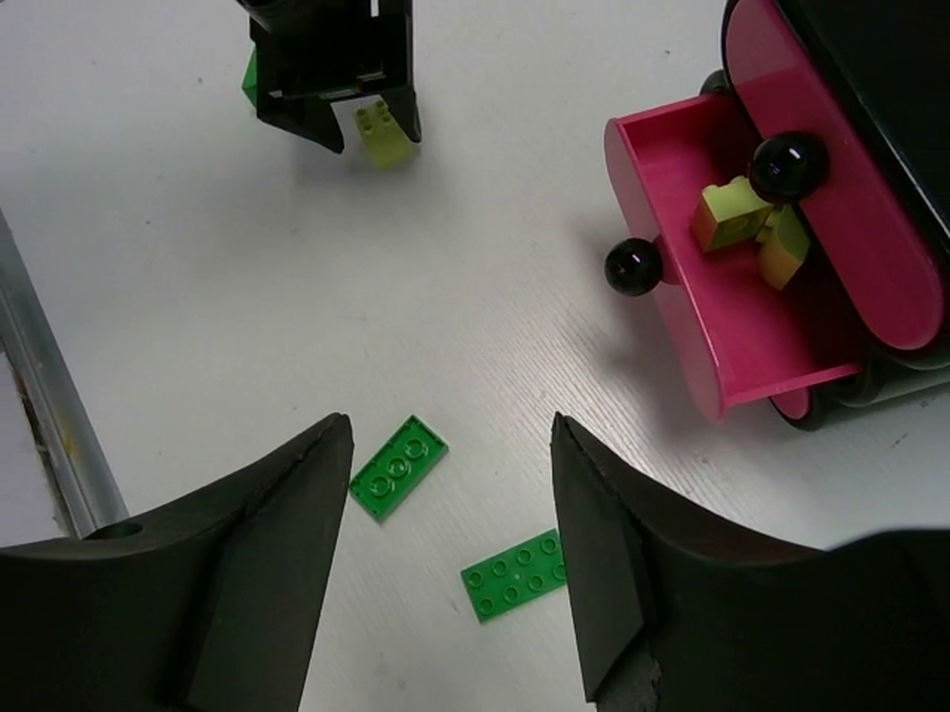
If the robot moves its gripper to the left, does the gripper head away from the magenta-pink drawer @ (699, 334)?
Yes
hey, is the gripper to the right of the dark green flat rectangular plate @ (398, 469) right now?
Yes
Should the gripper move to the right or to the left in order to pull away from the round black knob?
Left
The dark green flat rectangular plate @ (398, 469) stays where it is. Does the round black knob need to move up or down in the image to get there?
Down
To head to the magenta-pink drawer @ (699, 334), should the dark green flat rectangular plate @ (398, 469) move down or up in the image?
Up
